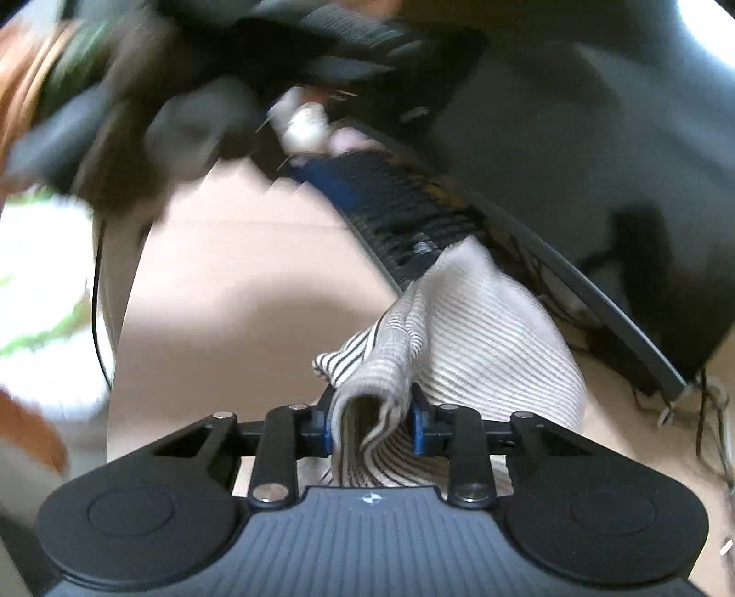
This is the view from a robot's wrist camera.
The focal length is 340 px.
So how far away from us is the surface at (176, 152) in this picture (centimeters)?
The distance from the camera to the surface at (176, 152) is 13.0 cm.

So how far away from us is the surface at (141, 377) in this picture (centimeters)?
The distance from the camera to the surface at (141, 377) is 18.8 cm.

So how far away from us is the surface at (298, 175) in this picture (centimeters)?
The distance from the camera to the surface at (298, 175) is 23.5 cm.

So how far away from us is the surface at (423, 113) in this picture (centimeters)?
The distance from the camera to the surface at (423, 113) is 44.3 cm.

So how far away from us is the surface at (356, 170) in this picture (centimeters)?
The distance from the camera to the surface at (356, 170) is 52.1 cm.

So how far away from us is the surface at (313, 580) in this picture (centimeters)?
The distance from the camera to the surface at (313, 580) is 3.4 cm.

